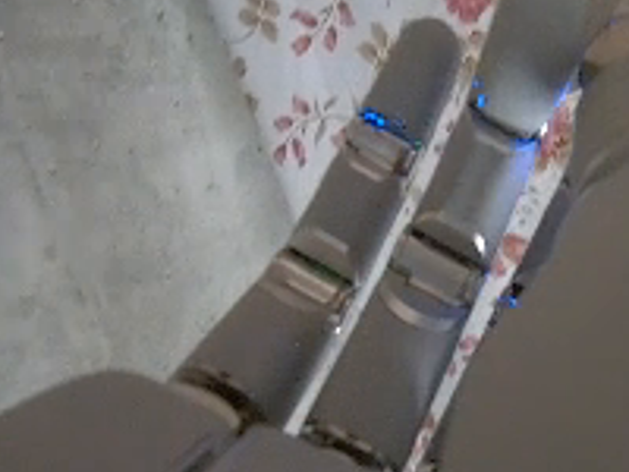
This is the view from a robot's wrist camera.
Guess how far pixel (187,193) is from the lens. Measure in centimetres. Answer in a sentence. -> From the viewpoint of this photo, pixel (187,193) is 79.3 centimeters away.
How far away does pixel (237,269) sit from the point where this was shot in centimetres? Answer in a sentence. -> The distance between the lens and pixel (237,269) is 83.2 centimeters.
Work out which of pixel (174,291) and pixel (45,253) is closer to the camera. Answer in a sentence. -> Of pixel (45,253) and pixel (174,291), the one nearer the lens is pixel (45,253).
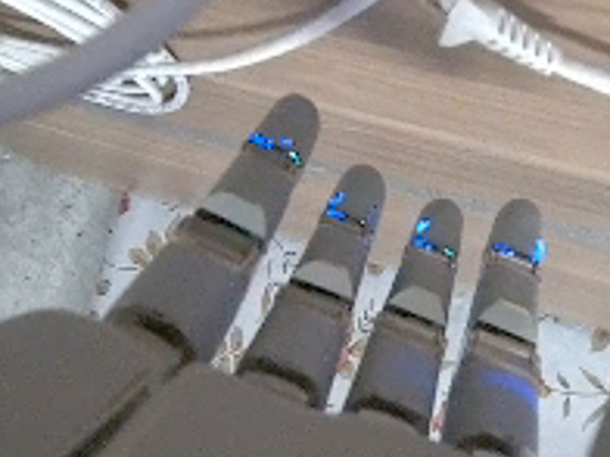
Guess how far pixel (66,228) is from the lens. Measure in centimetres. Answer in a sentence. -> From the viewpoint of this photo, pixel (66,228) is 77.5 centimeters away.
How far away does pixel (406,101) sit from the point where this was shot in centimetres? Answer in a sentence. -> The distance between the lens and pixel (406,101) is 26.0 centimeters.
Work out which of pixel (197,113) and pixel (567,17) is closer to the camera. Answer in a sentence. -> Of pixel (567,17) and pixel (197,113), the one nearer the lens is pixel (567,17).
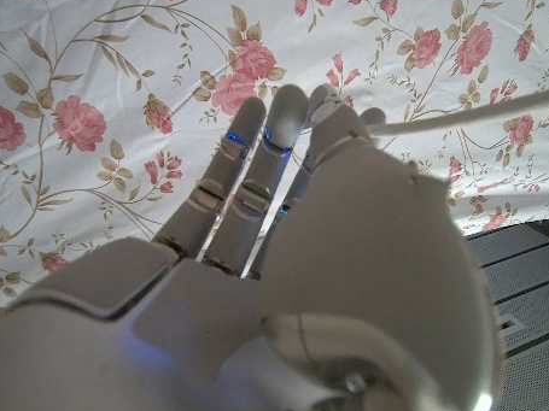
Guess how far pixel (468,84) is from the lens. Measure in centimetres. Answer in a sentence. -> From the viewpoint of this photo, pixel (468,84) is 47.2 centimeters away.
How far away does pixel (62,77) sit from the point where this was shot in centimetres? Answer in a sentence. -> The distance between the lens and pixel (62,77) is 33.1 centimeters.
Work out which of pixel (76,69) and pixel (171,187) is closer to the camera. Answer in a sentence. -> Of pixel (171,187) and pixel (76,69), the one nearer the lens is pixel (76,69).
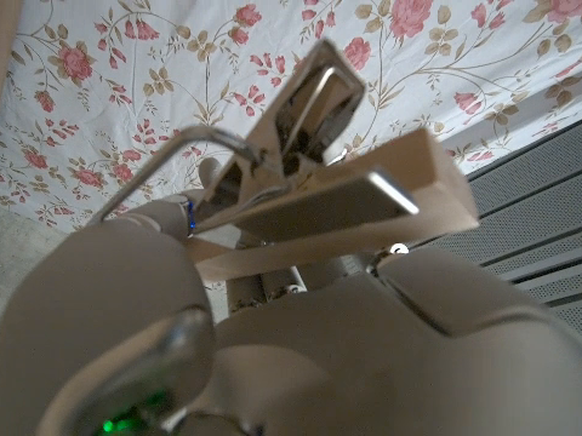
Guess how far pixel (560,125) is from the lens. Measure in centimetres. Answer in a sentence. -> From the viewpoint of this photo, pixel (560,125) is 61.2 centimeters away.
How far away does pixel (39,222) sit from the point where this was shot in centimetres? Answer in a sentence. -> The distance between the lens and pixel (39,222) is 75.5 centimeters.
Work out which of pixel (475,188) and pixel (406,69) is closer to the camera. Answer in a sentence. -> Of pixel (406,69) and pixel (475,188), the one nearer the lens is pixel (406,69).
